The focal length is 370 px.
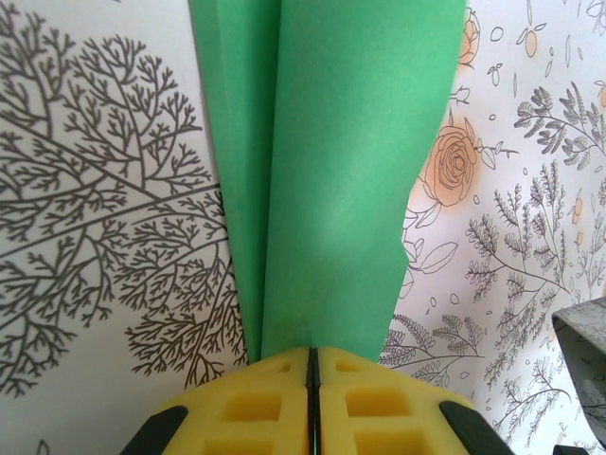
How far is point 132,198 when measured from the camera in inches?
2.59

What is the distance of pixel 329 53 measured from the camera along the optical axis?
75mm

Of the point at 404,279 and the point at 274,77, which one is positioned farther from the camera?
the point at 404,279

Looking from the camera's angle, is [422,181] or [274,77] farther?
[422,181]

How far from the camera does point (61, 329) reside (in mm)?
62

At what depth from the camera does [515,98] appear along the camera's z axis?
139 mm

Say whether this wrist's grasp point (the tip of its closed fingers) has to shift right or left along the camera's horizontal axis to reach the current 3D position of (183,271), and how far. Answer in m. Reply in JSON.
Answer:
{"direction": "left", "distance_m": 0.026}

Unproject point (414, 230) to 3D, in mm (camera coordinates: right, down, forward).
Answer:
(33, 1, 114)

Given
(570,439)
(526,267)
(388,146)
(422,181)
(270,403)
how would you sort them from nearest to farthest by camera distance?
1. (270,403)
2. (388,146)
3. (422,181)
4. (526,267)
5. (570,439)

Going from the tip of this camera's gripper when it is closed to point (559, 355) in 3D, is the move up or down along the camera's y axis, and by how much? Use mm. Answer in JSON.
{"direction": "down", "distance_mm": 39}

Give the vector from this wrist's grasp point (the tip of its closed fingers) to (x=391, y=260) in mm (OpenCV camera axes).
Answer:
(23, -25, 12)

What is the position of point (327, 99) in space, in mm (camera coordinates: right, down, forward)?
(4, -27, 77)

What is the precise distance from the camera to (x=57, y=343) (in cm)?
6.2

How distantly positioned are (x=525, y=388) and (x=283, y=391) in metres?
0.177

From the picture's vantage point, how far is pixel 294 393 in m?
0.067

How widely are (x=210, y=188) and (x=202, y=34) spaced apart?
2.9 cm

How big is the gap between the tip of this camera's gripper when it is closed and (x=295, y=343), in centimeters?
0.9

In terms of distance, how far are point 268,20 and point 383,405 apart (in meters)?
0.080

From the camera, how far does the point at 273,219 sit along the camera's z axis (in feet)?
0.271

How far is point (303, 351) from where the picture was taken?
0.280 ft

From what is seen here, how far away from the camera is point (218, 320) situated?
79 millimetres

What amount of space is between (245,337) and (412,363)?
0.067 m

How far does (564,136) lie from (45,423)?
212mm

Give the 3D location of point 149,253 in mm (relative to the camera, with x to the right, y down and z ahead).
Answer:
(-29, 5, 69)

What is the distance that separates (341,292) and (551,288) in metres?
0.153

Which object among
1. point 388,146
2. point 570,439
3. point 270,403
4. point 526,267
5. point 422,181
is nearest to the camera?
point 270,403

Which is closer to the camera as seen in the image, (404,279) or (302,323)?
(302,323)
